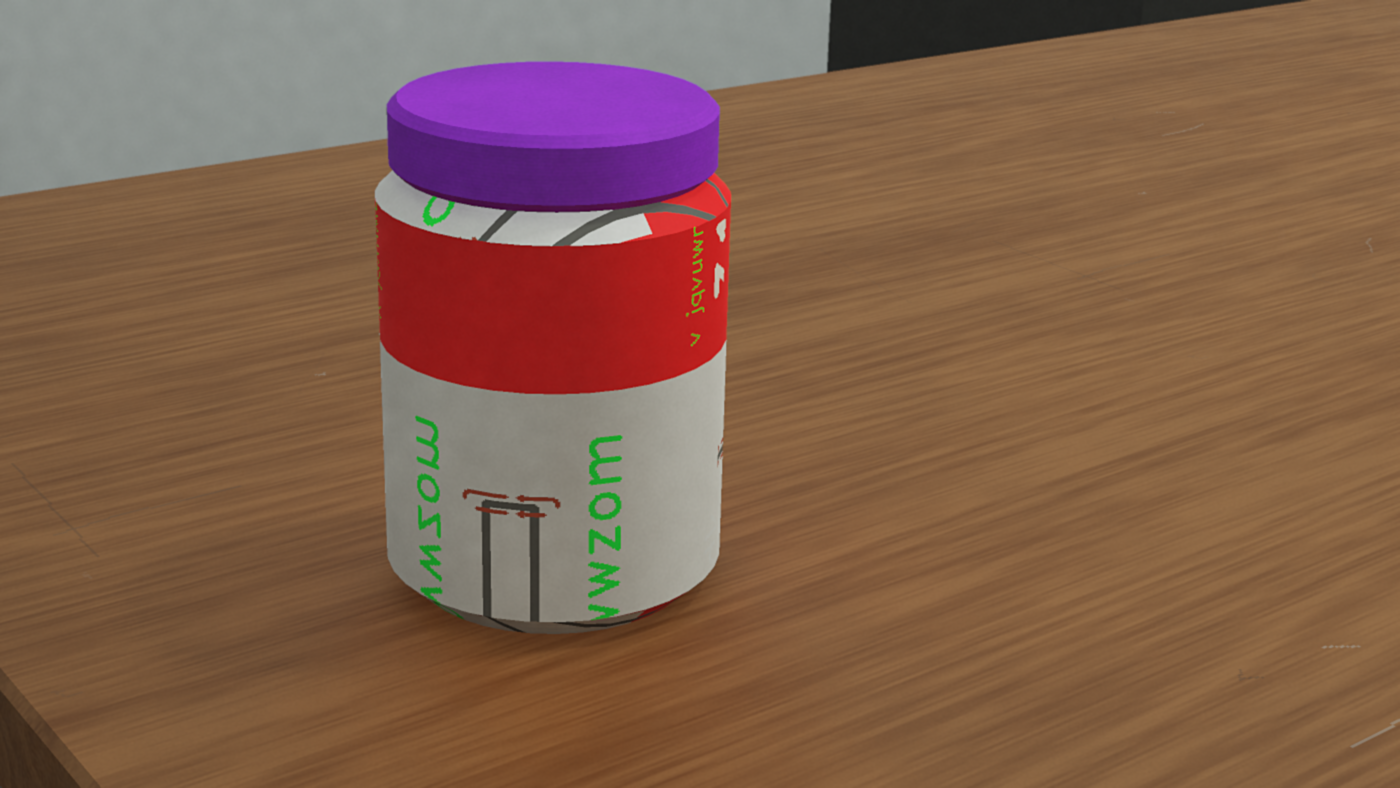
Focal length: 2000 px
### I need the actual distance from the jar at pixel column 552, row 341 to the point at column 972, row 474, not the on-screen one. (Unit: centimeters) Leave out the unit.
15

### Measure how far the point at column 410, row 361 and the point at column 535, row 511 are from each other. (Unit: centimeters) Leave out the unit.
4

### Give me the range from the camera to the jar at pixel column 552, row 341. (Unit: centimeters) Leave out the unit.
38

### What distance is the point at column 972, row 474 from the camera at (centimeters)? Leave out the unit.
50

### Given the point at column 535, row 511 and the point at column 725, row 121, return the one closer to the camera.
point at column 535, row 511

### If I'm looking through this camera, how far away is the point at column 927, row 11 (centimeters)? Leave out the unit.
223

### how far away is the point at column 582, row 565 from the camera in this shot
(Unit: centimeters) Leave out the unit.
40

### How much distance separates the camera from the point at column 410, row 361 (centimeters)? Leave out the unit.
40

